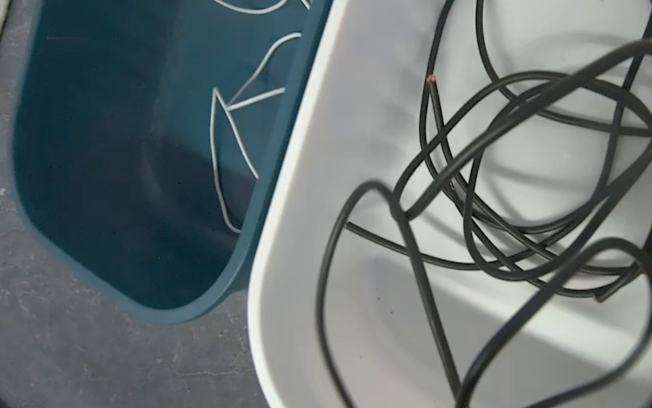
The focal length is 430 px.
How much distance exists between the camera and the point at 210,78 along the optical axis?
276 mm

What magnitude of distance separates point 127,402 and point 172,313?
0.160m

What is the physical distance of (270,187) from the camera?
16.4cm

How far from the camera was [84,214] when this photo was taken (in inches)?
10.27

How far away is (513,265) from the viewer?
0.538 ft

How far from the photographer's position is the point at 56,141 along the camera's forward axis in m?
0.270

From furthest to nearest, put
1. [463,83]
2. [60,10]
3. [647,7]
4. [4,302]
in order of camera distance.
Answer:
[4,302] > [60,10] > [463,83] > [647,7]

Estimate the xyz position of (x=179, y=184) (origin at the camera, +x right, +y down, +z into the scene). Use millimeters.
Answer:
(-80, -11, 287)

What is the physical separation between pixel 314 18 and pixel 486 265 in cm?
10.9

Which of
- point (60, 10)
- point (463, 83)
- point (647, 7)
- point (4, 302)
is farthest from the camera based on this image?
point (4, 302)

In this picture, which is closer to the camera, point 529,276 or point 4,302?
point 529,276

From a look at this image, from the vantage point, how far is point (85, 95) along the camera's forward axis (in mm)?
274

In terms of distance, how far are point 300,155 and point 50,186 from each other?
0.164 m

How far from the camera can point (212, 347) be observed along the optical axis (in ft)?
0.901

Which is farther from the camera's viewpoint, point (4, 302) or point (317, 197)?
point (4, 302)

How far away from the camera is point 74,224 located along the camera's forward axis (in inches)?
9.96

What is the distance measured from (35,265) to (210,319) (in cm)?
17.3

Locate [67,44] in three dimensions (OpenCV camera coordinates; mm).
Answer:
(-123, -75, 262)

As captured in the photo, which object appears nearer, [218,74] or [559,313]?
[559,313]

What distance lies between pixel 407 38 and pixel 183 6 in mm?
164

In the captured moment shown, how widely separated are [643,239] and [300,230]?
0.130 m

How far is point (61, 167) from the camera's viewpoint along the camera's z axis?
27.0 centimetres

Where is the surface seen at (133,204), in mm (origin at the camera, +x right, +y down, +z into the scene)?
(-102, 0, 283)
